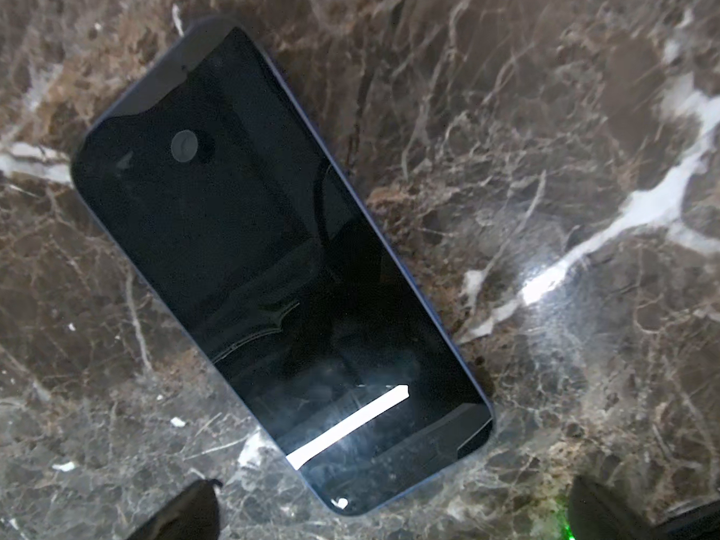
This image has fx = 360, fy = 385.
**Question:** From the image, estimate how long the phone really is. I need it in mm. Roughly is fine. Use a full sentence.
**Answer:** Measured along its longest side, the phone is about 146mm.

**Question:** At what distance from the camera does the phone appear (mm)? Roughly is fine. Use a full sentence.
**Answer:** The camera is separated from the phone by 107mm.

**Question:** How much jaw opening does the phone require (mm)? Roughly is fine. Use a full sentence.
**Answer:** Width-wise, the phone comes in at 72mm.

